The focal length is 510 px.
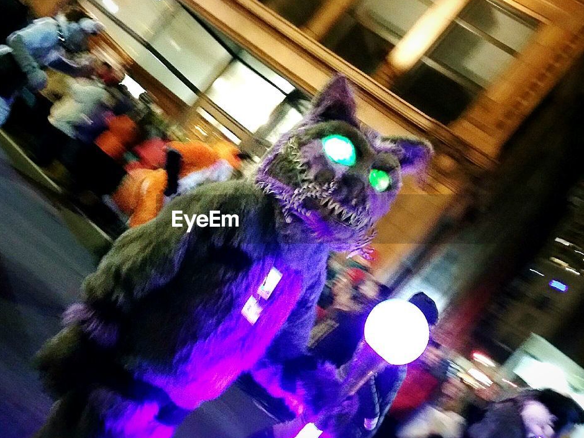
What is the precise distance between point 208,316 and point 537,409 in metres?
2.63

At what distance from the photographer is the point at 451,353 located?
659 cm

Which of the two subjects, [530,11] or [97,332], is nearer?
[97,332]

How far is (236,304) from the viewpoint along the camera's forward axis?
61.8 inches

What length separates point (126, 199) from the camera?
4.43m

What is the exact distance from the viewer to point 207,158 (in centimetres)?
375

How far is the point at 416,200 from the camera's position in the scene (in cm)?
826

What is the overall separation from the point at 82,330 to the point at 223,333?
0.42m

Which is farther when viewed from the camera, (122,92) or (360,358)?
(122,92)

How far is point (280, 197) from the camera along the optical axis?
1599 mm

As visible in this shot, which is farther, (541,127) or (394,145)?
(541,127)

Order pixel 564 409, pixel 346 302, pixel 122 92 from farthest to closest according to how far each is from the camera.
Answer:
pixel 122 92, pixel 346 302, pixel 564 409

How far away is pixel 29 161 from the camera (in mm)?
5494

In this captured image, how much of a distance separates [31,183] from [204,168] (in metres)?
2.58

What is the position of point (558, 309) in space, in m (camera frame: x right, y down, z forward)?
(4.26, 1.45, 8.37)

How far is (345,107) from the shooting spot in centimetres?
169

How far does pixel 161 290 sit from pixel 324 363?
0.70 m

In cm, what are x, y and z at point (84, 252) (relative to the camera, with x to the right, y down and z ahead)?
(-187, 30, 457)

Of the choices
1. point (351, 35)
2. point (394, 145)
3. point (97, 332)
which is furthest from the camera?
point (351, 35)

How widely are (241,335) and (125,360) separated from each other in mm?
356

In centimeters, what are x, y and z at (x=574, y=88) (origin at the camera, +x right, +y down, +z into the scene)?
(427, -197, 789)

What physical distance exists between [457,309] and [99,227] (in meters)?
5.40

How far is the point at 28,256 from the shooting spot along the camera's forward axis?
3.70 m
